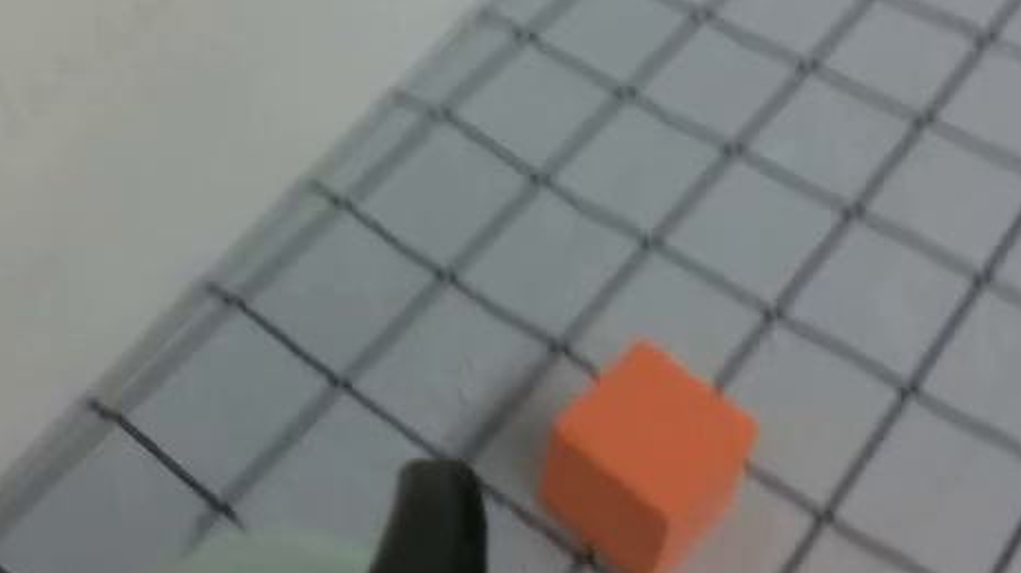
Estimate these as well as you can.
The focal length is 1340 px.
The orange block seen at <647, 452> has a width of 5.4 cm.
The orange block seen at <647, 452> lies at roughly 38.7 cm from the camera.
